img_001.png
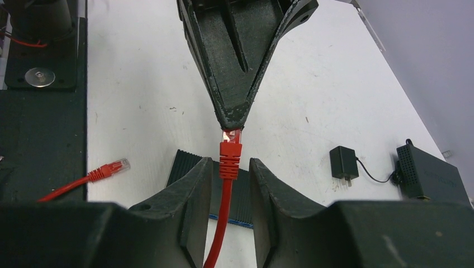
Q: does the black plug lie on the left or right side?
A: right
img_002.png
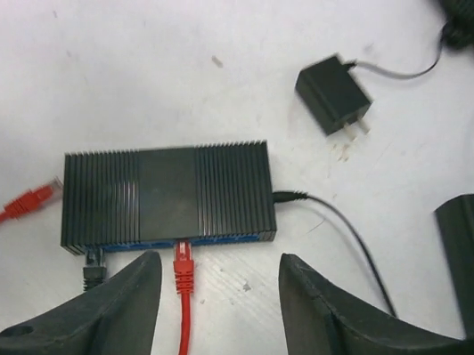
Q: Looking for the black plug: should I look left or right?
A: right
